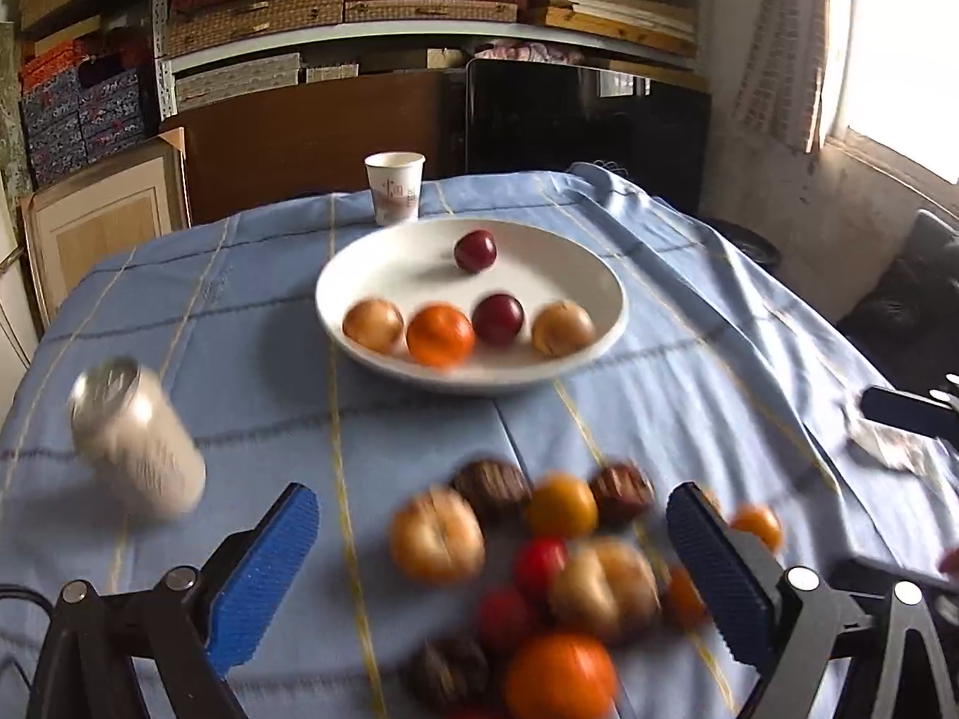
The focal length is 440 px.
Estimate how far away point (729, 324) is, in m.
0.364
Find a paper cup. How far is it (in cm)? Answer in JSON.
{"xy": [393, 172], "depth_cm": 45.6}
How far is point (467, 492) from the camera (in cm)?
21.7
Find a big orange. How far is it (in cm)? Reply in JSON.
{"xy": [562, 681], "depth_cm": 12.9}
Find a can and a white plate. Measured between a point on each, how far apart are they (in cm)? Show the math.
Can: at (130, 433), depth: about 15.8 cm
White plate: at (405, 264), depth: about 41.1 cm
Gap in the image plane: about 16.3 cm
Depth gap = 41.1 - 15.8 = 25.3 cm
Total distance = sqrt(gap in the image plane^2 + depth gap^2) = sqrt(16.3^2 + 25.3^2) = 30.1 cm
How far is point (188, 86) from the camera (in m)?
0.840
